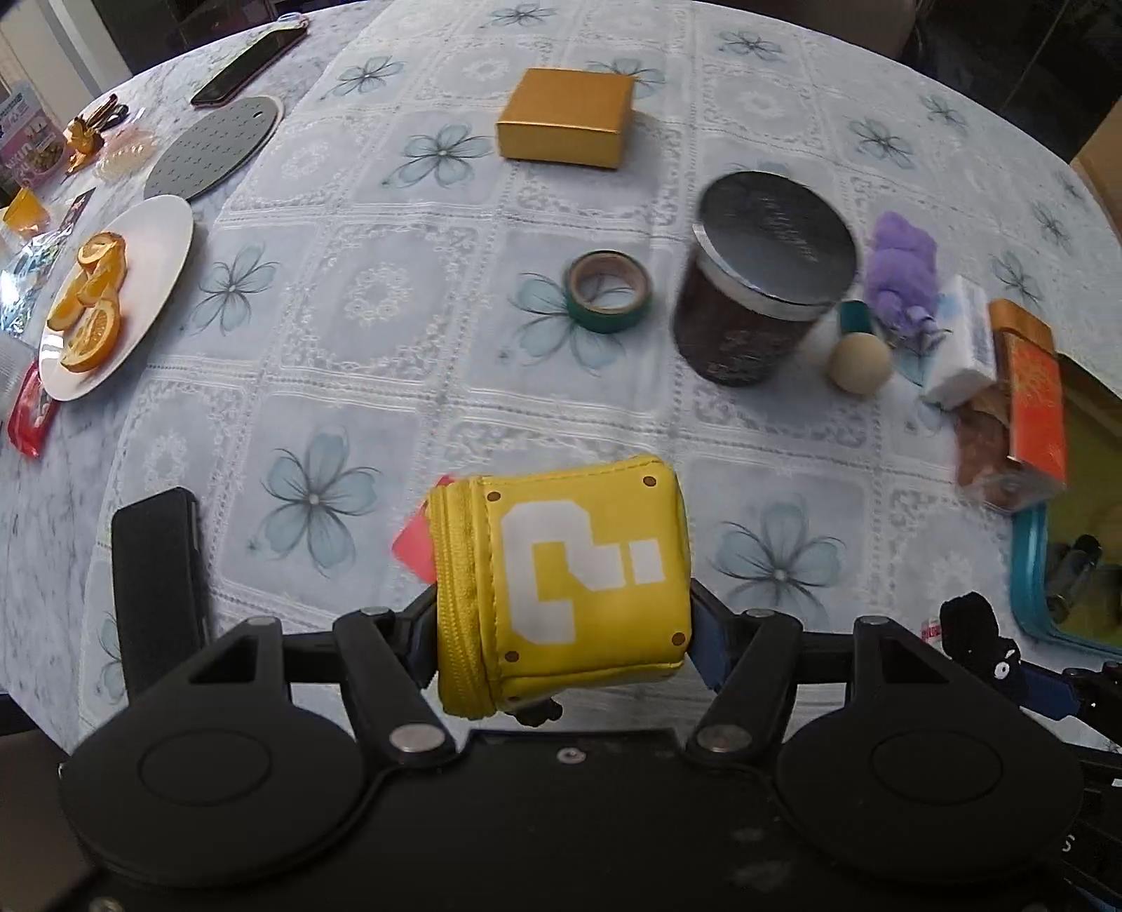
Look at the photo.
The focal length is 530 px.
Q1. Seen from the camera, does the yellow question-mark pouch appear farther or closer than the phone?
A1. closer

Q2. Which way must the yellow question-mark pouch move to reach the phone, left or right?
A2. left

Q3. Horizontal position check: is the cream ball right or left of the phone in the image?
A3. right

Q4. If the purple fluffy toy were pushed to the yellow question-mark pouch, would it move closer to the viewer or farther from the viewer?
A4. closer

Q5. If the robot picked up the purple fluffy toy, which horizontal direction would it need to carry it to reach the phone?
A5. left

